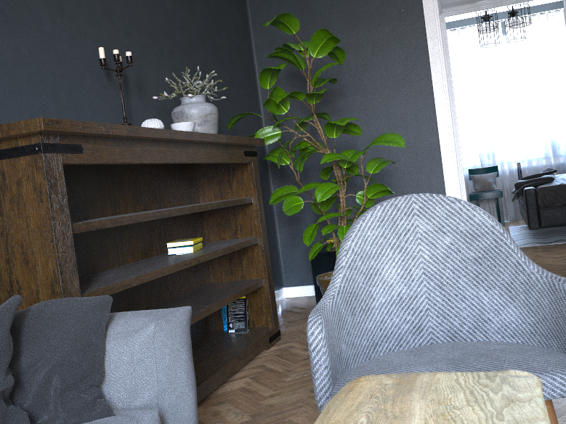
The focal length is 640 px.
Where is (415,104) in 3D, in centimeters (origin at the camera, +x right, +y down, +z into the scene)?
(99, -80, 475)

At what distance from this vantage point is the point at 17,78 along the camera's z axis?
2.54 meters

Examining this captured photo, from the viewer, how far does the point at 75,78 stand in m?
2.89

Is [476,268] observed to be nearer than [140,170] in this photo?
Yes

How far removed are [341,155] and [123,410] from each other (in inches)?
97.3

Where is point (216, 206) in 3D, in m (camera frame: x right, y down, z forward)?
(-0.32, -0.03, 3.20)

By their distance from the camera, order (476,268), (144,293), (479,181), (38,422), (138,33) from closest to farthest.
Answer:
(38,422) < (476,268) < (144,293) < (138,33) < (479,181)

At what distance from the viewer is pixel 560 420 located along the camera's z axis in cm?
209

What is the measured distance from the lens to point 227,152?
3316 millimetres

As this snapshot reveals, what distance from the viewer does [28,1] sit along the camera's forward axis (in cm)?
264

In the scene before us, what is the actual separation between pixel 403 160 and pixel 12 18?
3.01 meters

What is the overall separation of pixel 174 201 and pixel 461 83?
6525 millimetres

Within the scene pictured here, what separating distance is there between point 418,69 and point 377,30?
16.8 inches

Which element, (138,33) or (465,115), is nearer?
(138,33)

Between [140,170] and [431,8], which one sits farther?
[431,8]

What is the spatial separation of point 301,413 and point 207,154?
1.28 metres

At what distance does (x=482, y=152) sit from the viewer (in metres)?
8.91

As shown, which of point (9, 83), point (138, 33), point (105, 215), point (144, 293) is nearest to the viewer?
point (9, 83)

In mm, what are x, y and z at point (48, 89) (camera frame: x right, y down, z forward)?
(-966, -505, 2700)

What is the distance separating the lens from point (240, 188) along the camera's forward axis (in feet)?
12.2

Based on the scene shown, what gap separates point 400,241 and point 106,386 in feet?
2.74

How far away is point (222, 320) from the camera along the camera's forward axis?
151 inches

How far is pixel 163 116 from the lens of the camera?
11.8ft
